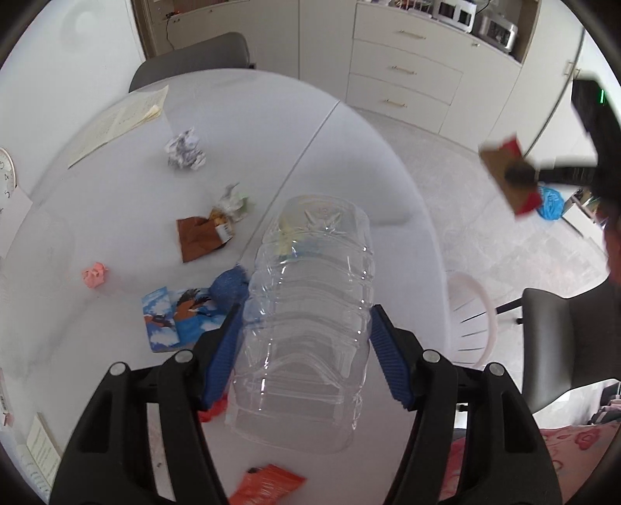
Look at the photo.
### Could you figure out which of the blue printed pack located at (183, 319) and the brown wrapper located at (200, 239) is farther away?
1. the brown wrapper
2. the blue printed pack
1. the brown wrapper

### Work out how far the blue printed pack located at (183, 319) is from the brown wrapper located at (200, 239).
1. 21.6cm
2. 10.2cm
2. 10.2cm

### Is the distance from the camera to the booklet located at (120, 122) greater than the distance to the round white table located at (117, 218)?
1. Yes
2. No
1. Yes

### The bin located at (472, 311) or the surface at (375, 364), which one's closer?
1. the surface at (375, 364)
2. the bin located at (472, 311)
1. the surface at (375, 364)

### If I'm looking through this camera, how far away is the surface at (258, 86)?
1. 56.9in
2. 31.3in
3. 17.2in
3. 17.2in

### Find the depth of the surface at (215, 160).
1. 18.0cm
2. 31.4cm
2. 31.4cm

